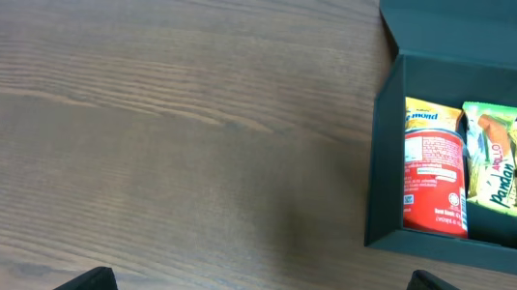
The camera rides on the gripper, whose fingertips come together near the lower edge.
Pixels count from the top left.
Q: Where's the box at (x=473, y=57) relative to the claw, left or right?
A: right
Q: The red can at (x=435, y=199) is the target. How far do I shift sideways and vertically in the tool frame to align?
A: 14.7 cm right, 6.0 cm down
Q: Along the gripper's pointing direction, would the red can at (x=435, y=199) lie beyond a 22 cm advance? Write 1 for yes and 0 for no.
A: 0
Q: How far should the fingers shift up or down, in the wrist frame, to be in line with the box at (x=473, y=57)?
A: 4.1 cm up
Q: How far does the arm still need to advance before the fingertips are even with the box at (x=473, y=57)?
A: 25.6 cm
